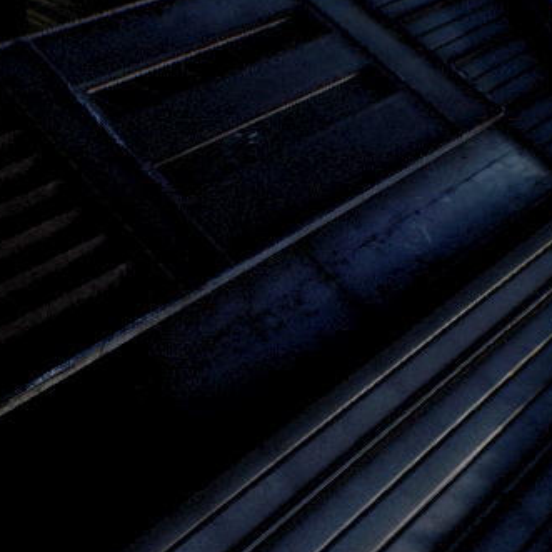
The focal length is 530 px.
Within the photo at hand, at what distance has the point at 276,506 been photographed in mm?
4924

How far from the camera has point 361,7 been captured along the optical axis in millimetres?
10080

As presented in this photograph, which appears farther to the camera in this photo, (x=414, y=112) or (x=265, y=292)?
(x=414, y=112)

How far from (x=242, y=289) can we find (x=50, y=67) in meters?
4.11

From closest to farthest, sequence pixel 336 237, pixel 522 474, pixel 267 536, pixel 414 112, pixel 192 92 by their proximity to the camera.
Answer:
pixel 267 536 → pixel 522 474 → pixel 336 237 → pixel 192 92 → pixel 414 112

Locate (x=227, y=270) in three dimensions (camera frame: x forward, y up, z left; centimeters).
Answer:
(619, 1, 57)

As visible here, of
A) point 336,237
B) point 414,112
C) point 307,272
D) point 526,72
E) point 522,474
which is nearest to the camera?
point 522,474

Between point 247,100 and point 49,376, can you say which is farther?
point 247,100

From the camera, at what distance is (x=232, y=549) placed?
4.60 metres

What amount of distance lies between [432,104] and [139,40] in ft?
14.6

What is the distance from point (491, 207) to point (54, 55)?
6437 millimetres

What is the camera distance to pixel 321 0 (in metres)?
9.95

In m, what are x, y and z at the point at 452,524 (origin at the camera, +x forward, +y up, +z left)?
(5.20, -2.55, -1.80)

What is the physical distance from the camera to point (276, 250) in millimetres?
6721

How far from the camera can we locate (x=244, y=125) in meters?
7.87

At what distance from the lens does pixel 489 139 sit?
897 centimetres

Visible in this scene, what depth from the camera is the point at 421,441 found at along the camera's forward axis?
5.68 meters

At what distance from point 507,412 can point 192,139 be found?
5.19 metres

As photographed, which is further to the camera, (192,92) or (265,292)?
(192,92)

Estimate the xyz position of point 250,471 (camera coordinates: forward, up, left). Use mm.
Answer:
(5081, -1968, 253)

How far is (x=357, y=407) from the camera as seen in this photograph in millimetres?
5758

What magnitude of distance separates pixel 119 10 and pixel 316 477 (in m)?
7.35

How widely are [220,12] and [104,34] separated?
1934 mm
